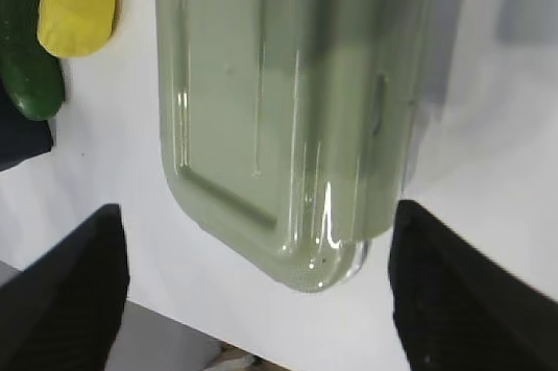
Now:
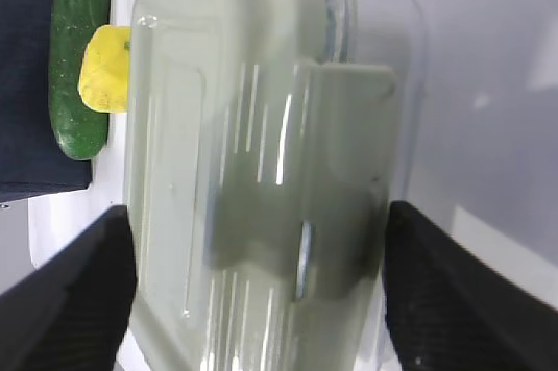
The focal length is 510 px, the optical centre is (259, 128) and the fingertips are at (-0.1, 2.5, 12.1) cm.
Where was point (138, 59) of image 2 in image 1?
out of view
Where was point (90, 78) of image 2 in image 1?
[53, 22]
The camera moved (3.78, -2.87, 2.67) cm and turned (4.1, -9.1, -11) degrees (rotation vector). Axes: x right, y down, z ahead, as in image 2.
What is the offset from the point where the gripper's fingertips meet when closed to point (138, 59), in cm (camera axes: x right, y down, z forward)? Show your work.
In image 1: out of view, so can't triangulate
Depth ≈ 15.5 cm
Right of the camera = (x - centre x) × depth / focal length = (138 - 259) × 15.5 / 510 = -3.7 cm
Down from the camera = (y - centre y) × depth / focal length = (59 - 128) × 15.5 / 510 = -2.1 cm
From the fingertips = (right, down, depth) - fingertips = (-3.7, -2.1, 15.5) - (-0.1, 2.5, 12.1) = (-3.6, -4.6, 3.4) cm
Between the fingers? no
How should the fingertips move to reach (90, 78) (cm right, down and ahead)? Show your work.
In image 1: (53, 22)
Lens distortion: small
Corrected for the turn = (53, 22) rotated by (-4.1, 9.1, 11) degrees = (163, 36)
Parallax in x = 163 - 90 = 73 px
Pixels from centre = 163 - 259 = -96 px
Depth = (focal length × move right - pixels from centre × move ahead) / parallax = (510 × 3.78 - (-96) × 2.67) / 73 = (1927.8 - (-256.32)) / 73 = 2184.12 / 73 = 29.9 cm
Right of the camera = (x - centre x) × depth / focal length = (90 - 259) × 29.9 / 510 = -9.9 cm
Down from the camera = (y - centre y) × depth / focal length = (78 - 128) × 29.9 / 510 = -2.9 cm
From the fingertips = (right, down, depth) - fingertips = (-9.9, -2.9, 29.9) - (-0.1, 2.5, 12.1) = (-9.8, -5.4, 17.8) cm
Between the fingers? no
